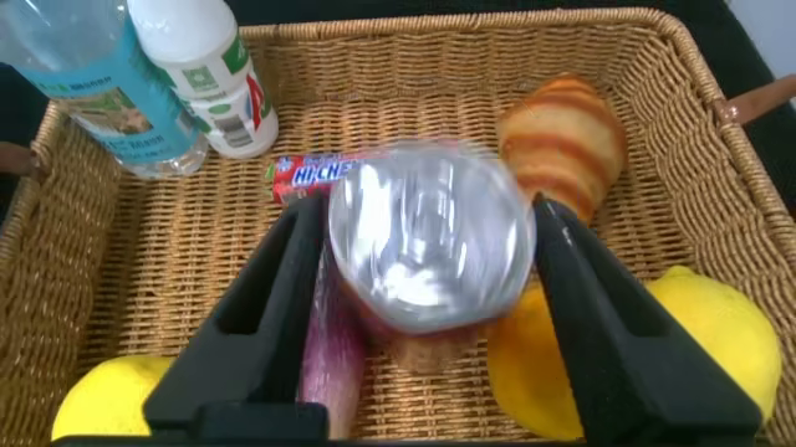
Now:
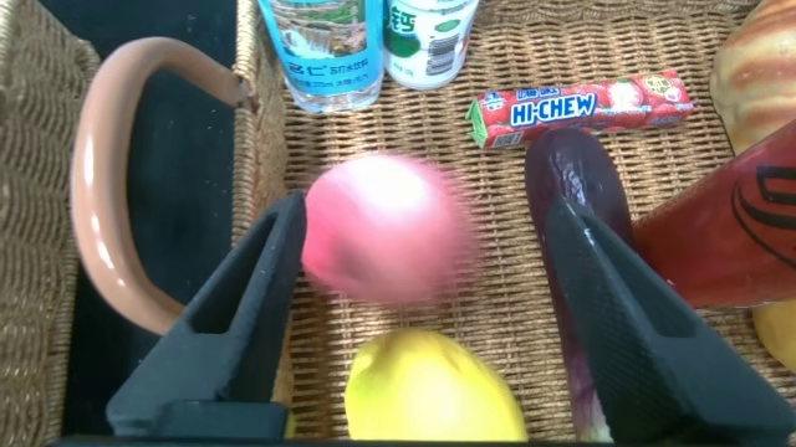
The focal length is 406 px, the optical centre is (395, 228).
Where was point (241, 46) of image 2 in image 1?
[41, 127]
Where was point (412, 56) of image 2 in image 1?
[211, 133]
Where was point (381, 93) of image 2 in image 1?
[207, 162]
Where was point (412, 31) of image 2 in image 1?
[195, 114]
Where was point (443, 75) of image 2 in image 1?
[247, 146]
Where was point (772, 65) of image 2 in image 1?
[523, 136]
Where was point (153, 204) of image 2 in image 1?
out of view
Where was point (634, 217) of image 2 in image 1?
hidden
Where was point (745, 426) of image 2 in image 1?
on the gripper
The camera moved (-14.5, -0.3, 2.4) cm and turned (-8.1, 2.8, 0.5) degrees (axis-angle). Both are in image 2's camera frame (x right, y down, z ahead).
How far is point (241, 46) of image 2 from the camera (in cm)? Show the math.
In image 1: (41, 127)
Lens distortion: small
With the camera's turn undone = (41, 127) rotated by (8.1, -2.8, -0.5) degrees = (-15, 60)
Disparity in x = -15 − 241 = -256 px
Pixels from centre = -15 − 395 = -410 px
Depth = (focal length × move right − pixels from centre × move ahead) / disparity = (406 × (-14.5) − (-410) × 2.4) / (-256) = (-5887 − (-984)) / (-256) = -4903 / (-256) = 19.2 cm
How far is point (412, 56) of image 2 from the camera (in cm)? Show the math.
In image 1: (211, 133)
Lens distortion: small
With the camera's turn undone = (211, 133) rotated by (8.1, -2.8, -0.5) degrees = (176, 69)
Disparity in x = 176 − 412 = -236 px
Pixels from centre = 176 − 395 = -219 px
Depth = (focal length × move right − pixels from centre × move ahead) / disparity = (406 × (-14.5) − (-219) × 2.4) / (-236) = (-5887 − (-525.6)) / (-236) = -5361.4 / (-236) = 22.7 cm
